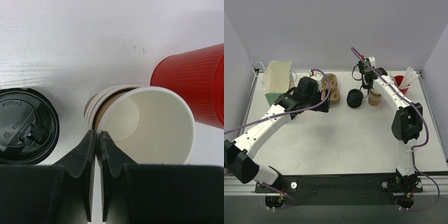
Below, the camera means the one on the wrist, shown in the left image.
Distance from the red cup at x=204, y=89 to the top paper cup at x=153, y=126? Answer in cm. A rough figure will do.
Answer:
Best guess: 7 centimeters.
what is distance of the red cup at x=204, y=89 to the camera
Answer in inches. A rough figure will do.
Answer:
The depth is 8 inches.
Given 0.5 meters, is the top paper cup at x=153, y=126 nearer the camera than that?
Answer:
yes
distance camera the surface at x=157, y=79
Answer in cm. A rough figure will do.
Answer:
Somewhere near 29 centimeters.
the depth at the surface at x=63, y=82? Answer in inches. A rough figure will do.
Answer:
Roughly 11 inches from the viewpoint.
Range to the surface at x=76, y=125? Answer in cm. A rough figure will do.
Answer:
Roughly 29 centimeters from the viewpoint.
